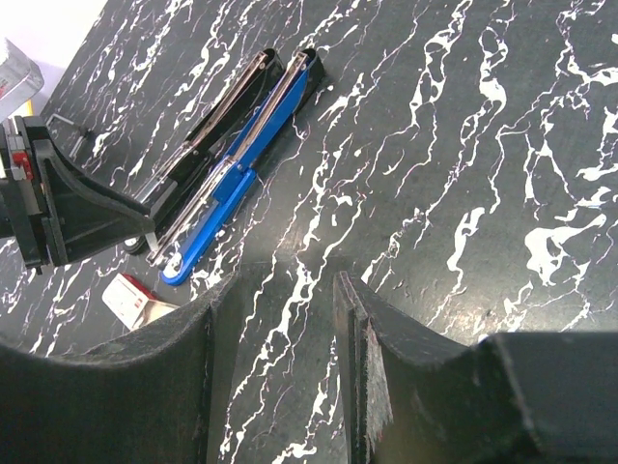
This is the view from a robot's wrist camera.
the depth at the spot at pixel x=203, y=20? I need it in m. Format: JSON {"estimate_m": 0.559}
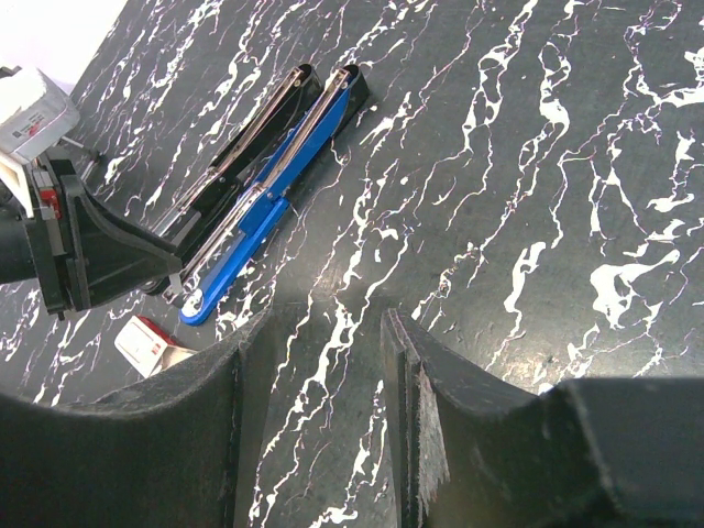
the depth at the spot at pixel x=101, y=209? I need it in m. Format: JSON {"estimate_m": 0.319}
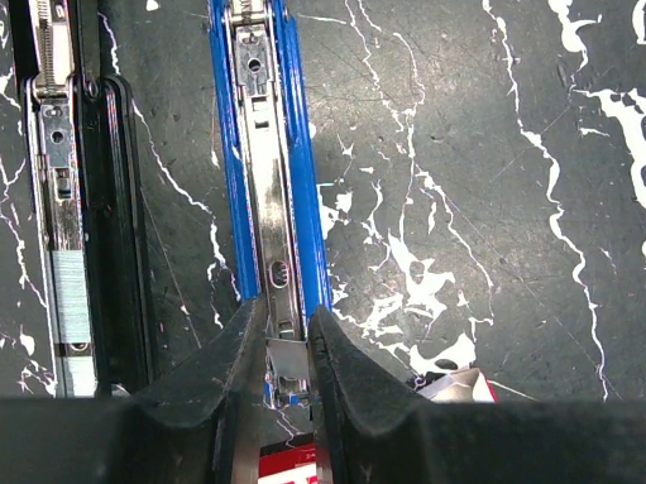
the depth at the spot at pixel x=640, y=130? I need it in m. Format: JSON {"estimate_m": 0.200}
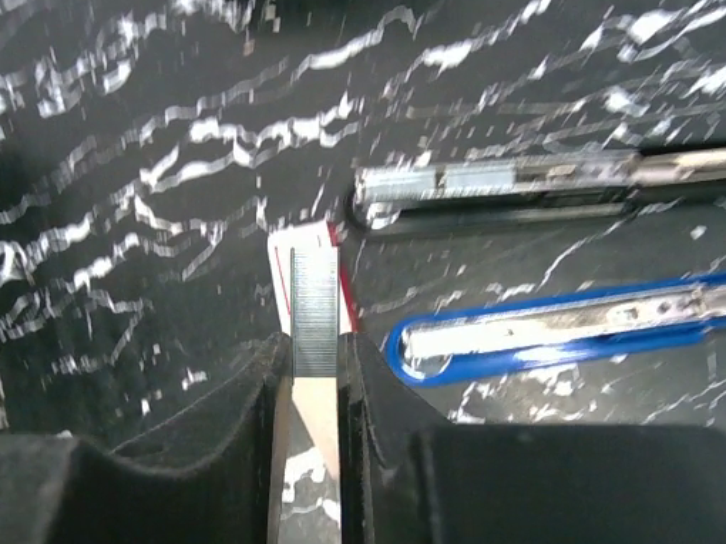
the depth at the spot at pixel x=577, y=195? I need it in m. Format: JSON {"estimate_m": 0.280}
